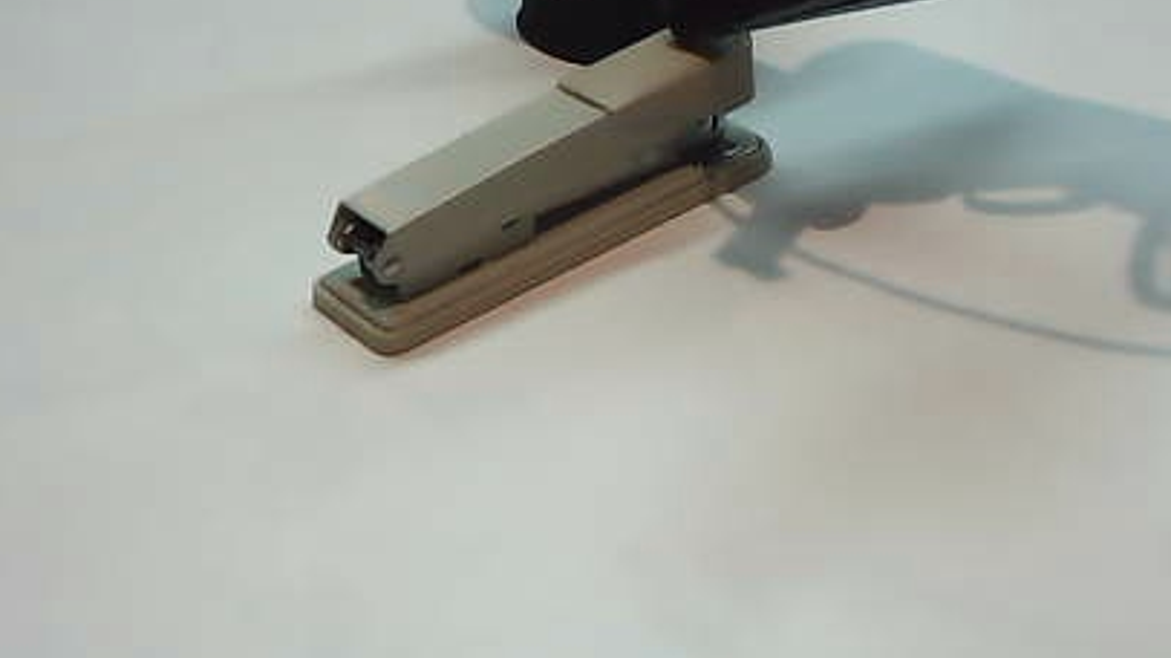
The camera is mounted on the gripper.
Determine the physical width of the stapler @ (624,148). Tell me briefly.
Maybe 0.048 m.
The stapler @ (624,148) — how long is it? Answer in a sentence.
That's around 0.152 m.
